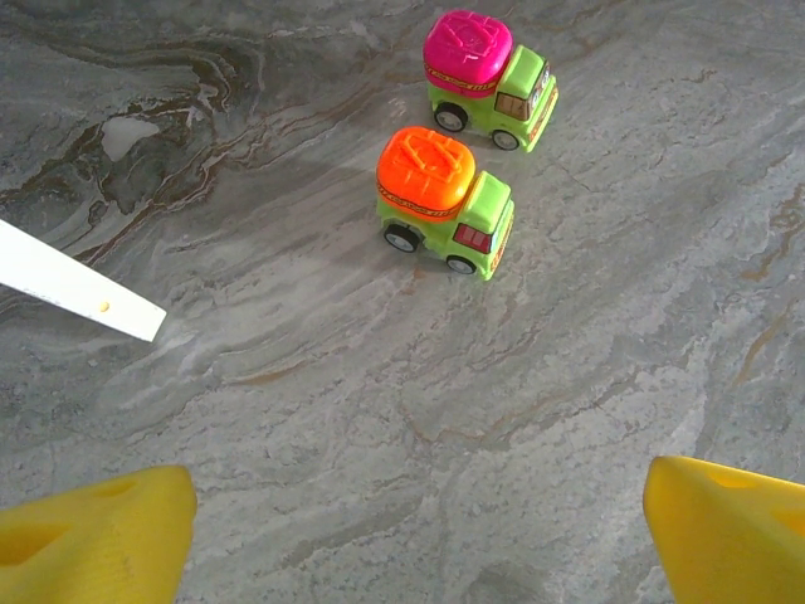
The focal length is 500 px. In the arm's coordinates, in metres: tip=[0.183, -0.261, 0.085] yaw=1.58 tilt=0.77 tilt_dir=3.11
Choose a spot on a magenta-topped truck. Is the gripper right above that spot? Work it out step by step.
Magenta-topped truck: pixel (493, 84)
Where the gripper would land: (406, 481)
Offset right in the picture: about 0.029 m
Offset up in the picture: about 0.131 m
Picture right, in the arm's axes = (cos(yaw), sin(yaw)) = (cos(1.58), sin(1.58)) = (-0.009, 1.000)
Picture up, in the arm's axes = (-sin(yaw), cos(yaw)) = (-1.000, -0.009)
Move = offset right * picture right + offset up * picture up = 0.029 * (-0.009, 1.000) + 0.131 * (-1.000, -0.009) = (-0.131, 0.028) m
New position = tip + move = (0.183, -0.261) + (-0.131, 0.028) = (0.052, -0.233) m
Distance to move = sqrt((-0.131)^2 + 0.028^2) = 0.134 m
Lined up (within 0.02 m)? 0.134 >= 0.02, so no
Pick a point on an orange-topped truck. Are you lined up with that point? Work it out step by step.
Orange-topped truck: pixel (445, 206)
Where the gripper would land: (406, 481)
Offset right in the picture: about 0.011 m
Offset up in the picture: about 0.080 m
Picture right, in the arm's axes = (cos(yaw), sin(yaw)) = (cos(1.58), sin(1.58)) = (-0.009, 1.000)
Picture up, in the arm's axes = (-sin(yaw), cos(yaw)) = (-1.000, -0.009)
Move = offset right * picture right + offset up * picture up = 0.011 * (-0.009, 1.000) + 0.080 * (-1.000, -0.009) = (-0.080, 0.010) m
New position = tip + move = (0.183, -0.261) + (-0.080, 0.010) = (0.103, -0.251) m
Distance to move = sqrt((-0.080)^2 + 0.010^2) = 0.081 m
Lined up (within 0.02 m)? 0.081 >= 0.02, so no
